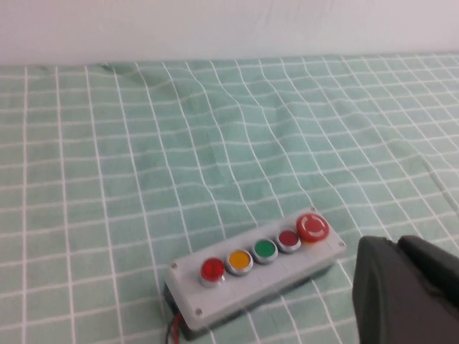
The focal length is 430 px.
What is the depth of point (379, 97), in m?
0.82
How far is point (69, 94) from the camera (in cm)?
70.3
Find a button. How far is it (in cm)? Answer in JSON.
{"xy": [313, 228], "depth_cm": 48.7}
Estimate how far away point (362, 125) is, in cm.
75.3
